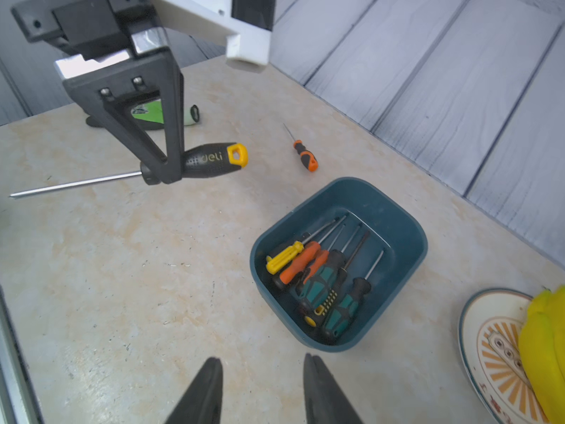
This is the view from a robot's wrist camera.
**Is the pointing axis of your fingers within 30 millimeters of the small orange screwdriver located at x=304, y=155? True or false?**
False.

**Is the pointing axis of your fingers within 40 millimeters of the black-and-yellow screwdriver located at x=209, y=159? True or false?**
False.

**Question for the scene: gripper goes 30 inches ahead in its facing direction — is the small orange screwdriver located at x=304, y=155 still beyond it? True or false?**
False.

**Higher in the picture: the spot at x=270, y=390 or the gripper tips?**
The gripper tips.

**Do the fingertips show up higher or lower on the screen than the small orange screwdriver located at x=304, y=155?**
Lower.

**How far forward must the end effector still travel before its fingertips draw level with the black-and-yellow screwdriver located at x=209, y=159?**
About 12.6 centimeters.

